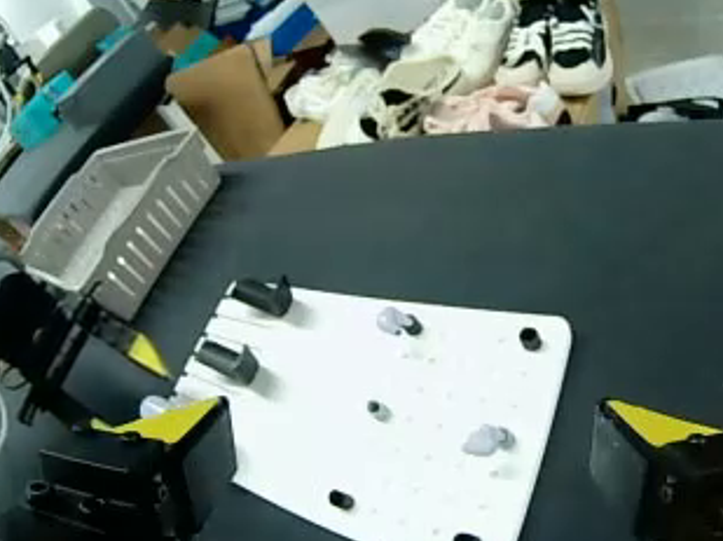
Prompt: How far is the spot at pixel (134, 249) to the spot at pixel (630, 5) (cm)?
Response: around 218.4 cm

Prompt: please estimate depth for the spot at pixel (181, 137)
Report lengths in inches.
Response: around 22.9 in

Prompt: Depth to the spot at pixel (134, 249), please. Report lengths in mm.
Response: around 514 mm

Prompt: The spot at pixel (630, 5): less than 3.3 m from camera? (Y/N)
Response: Y

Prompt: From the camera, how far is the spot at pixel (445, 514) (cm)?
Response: around 23.9 cm

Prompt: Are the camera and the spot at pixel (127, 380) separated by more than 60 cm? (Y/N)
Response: N

